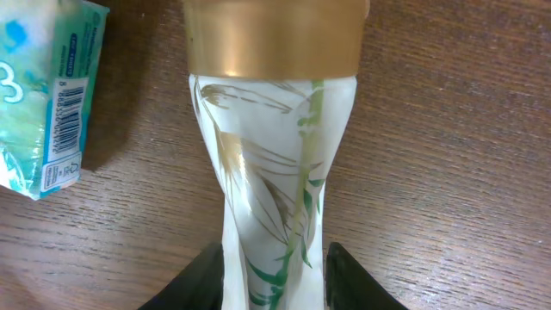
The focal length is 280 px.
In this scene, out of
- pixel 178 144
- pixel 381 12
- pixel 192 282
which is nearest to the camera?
pixel 192 282

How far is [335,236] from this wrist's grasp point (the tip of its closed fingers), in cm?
4.2

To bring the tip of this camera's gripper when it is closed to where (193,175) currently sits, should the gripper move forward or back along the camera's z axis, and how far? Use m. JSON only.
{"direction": "forward", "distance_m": 0.032}

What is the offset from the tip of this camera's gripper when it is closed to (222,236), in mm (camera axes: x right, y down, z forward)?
(-24, 4, 37)

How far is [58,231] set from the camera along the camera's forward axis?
5.62 inches

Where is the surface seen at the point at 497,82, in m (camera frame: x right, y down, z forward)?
(0.084, -0.027, 0.103)

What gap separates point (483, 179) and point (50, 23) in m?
0.167

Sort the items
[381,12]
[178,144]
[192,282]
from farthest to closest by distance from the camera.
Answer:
[178,144], [381,12], [192,282]

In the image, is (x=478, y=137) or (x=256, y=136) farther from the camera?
(x=478, y=137)

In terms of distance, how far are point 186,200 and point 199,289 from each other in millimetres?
69

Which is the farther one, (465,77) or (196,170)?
(196,170)

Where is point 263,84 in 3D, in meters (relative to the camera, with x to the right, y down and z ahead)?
(-0.002, -0.018, 0.072)

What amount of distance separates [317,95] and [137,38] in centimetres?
8.4

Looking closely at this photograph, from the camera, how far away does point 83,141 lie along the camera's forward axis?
0.122 meters

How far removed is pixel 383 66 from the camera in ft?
0.349

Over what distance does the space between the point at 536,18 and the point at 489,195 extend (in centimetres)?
6.6

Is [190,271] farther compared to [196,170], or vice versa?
[196,170]

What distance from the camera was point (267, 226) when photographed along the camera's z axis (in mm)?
77

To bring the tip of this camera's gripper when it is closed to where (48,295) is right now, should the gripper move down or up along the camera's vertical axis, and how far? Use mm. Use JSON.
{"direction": "down", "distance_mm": 44}

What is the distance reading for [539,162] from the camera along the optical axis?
0.356 feet

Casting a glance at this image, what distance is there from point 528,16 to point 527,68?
1.8 cm

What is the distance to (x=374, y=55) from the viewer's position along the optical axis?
0.106 metres

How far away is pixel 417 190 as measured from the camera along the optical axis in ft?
0.383

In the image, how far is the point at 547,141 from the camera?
106 mm

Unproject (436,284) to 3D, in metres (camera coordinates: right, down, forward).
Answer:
(0.074, 0.059, 0.126)

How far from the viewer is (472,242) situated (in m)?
0.119
